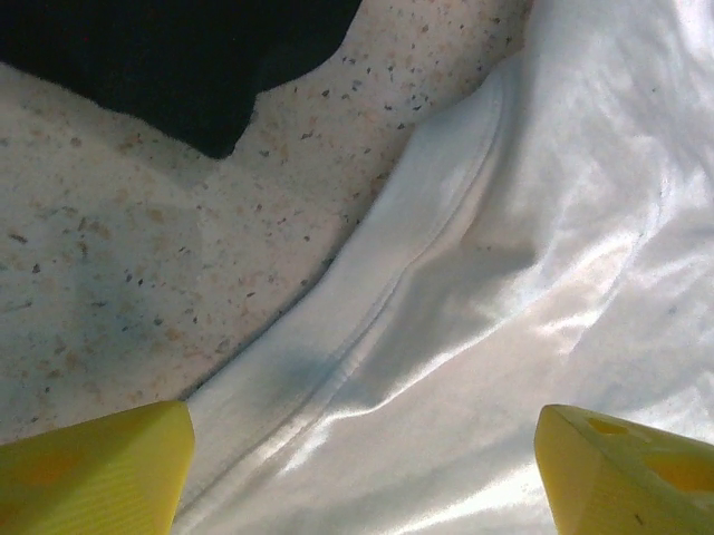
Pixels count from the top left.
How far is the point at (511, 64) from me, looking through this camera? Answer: Roughly 5.9 in from the viewpoint.
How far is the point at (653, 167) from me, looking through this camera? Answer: Roughly 7.4 in from the viewpoint.
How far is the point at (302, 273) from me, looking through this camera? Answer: Roughly 4.9 in from the viewpoint.
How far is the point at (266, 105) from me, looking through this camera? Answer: Roughly 4.7 in from the viewpoint.
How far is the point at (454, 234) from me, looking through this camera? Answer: Roughly 5.8 in from the viewpoint.
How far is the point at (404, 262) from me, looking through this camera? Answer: Roughly 5.5 in from the viewpoint.
